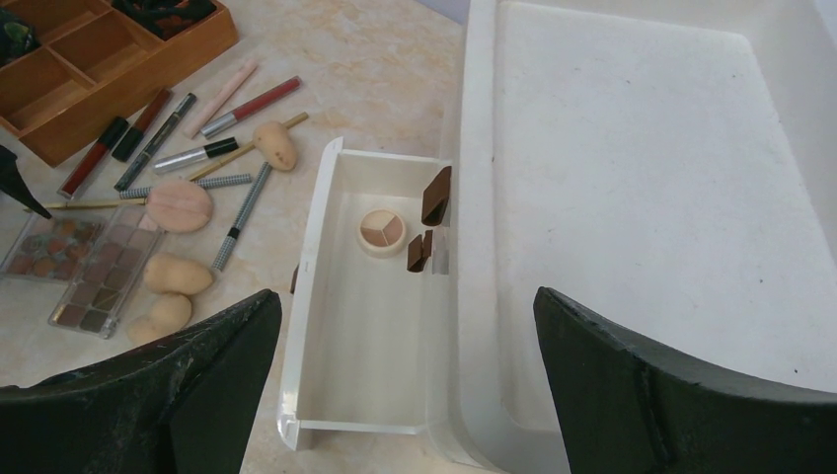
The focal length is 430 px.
Prompt: Of the brown clip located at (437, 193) and the eyeshadow palette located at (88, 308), how many sit further left in the photo than the eyeshadow palette: one or none?
Response: None

Prompt: Loading items starting from the right side of the image, is the eyeshadow palette loaded before or after the brown clip?
Response: After

Prompt: To touch the brown clip, would the camera have to travel farther than the eyeshadow palette is from it?
Response: No

